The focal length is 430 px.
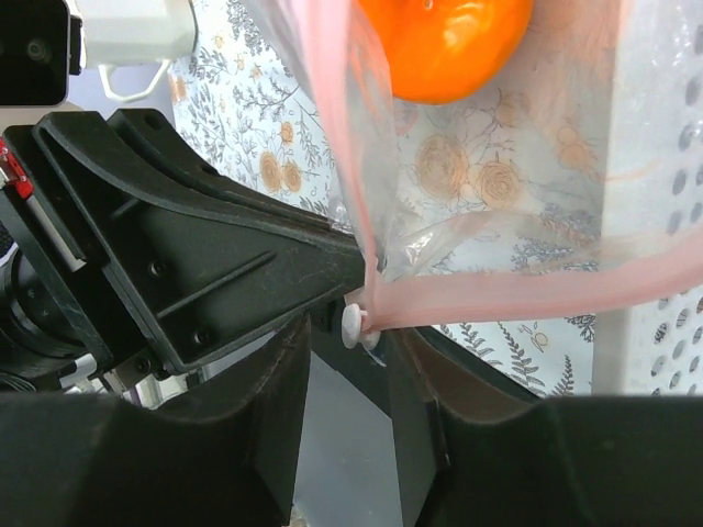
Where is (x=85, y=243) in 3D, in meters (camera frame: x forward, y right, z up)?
(0.144, -0.090, 0.008)

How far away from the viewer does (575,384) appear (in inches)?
9.28

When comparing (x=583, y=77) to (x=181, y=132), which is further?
(x=181, y=132)

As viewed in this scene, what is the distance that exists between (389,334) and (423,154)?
6.77 inches

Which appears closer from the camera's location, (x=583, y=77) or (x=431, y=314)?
(x=431, y=314)

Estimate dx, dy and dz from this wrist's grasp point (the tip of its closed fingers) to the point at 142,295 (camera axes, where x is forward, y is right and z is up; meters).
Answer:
(0.000, -0.072, 0.010)

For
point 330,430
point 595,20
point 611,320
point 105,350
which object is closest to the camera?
point 611,320

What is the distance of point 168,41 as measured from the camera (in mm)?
443

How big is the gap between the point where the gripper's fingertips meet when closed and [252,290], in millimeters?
36

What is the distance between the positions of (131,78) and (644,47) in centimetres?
62.7

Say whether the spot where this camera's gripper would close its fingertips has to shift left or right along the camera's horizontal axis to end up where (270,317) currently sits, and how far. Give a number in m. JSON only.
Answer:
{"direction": "left", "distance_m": 0.027}

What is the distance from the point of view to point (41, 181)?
14.0cm

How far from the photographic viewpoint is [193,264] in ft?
0.503

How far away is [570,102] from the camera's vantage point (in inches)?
7.66

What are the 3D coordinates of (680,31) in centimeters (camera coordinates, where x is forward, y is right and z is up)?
(10.0, 7.7, 5.5)

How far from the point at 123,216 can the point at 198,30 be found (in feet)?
1.314

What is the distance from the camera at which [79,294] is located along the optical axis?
0.148 meters

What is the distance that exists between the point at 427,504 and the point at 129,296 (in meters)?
0.128

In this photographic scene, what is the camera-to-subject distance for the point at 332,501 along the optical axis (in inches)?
22.10

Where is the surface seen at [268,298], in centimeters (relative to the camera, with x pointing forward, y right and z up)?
(15.1, -2.9, -1.0)

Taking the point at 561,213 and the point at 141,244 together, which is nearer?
the point at 141,244

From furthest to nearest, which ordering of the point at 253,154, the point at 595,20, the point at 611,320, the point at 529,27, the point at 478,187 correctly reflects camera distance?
1. the point at 253,154
2. the point at 478,187
3. the point at 529,27
4. the point at 595,20
5. the point at 611,320

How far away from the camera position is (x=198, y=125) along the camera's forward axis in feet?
1.759

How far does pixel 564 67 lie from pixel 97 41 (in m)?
0.408

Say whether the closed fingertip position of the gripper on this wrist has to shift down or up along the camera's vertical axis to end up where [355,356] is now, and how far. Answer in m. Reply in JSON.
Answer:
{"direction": "down", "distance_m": 0.064}

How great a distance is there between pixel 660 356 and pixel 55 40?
0.246 m

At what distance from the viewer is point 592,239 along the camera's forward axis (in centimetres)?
20.6
